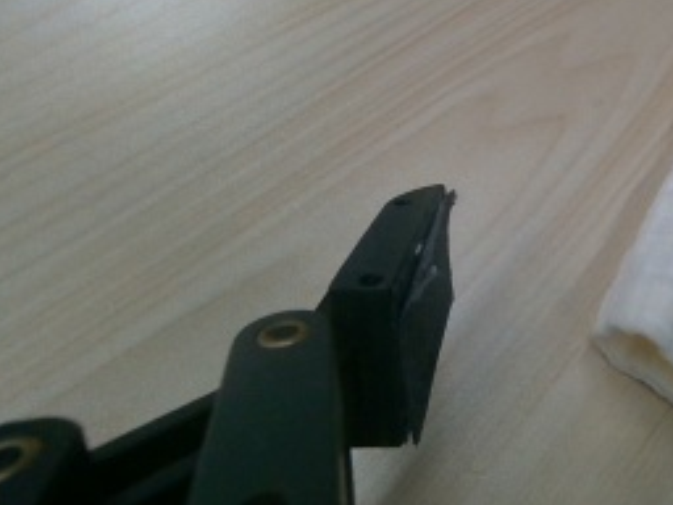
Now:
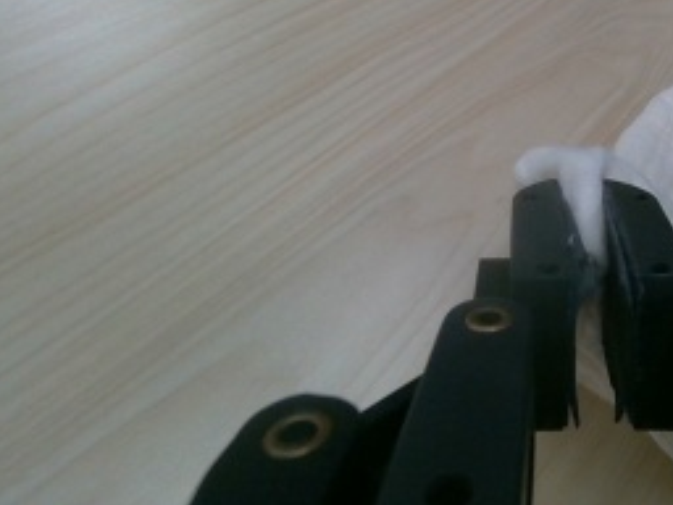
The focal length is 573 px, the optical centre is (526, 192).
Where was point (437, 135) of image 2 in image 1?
[522, 31]
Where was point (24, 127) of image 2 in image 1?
[62, 8]
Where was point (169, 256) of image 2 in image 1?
[216, 147]
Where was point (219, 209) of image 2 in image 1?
[273, 99]
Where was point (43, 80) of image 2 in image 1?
out of view
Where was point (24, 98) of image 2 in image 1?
out of view
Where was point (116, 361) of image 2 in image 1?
[153, 260]
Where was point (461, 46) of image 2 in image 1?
out of view
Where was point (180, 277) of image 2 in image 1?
[227, 171]
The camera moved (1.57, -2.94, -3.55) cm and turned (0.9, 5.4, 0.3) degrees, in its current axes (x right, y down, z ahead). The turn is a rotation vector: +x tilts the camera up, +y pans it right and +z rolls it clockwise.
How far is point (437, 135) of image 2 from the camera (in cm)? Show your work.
Same point in image 1: (522, 31)
Lens distortion: small
With the camera's turn undone = (522, 31) rotated by (-0.9, -5.4, -0.3) degrees = (467, 40)
Disparity in y = 40 − 135 = -95 px
Pixels from centre = 40 − 192 = -152 px
Depth = (focal length × move down − pixels from centre × move ahead) / disparity = (573 × (-2.94) − (-152) × (-3.55)) / (-95) = (-1684.62 − 539.6) / (-95) = -2224.22 / (-95) = 23.4 cm
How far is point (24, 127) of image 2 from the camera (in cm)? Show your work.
Same point in image 1: (62, 8)
Lens distortion: small
With the camera's turn undone = (62, 8) rotated by (-0.9, -5.4, -0.3) degrees = (-33, 5)
Disparity in y = 5 − 127 = -122 px
Pixels from centre = 5 − 192 = -187 px
Depth = (focal length × move down − pixels from centre × move ahead) / disparity = (573 × (-2.94) − (-187) × (-3.55)) / (-122) = (-1684.62 − 663.85) / (-122) = -2348.47 / (-122) = 19.2 cm
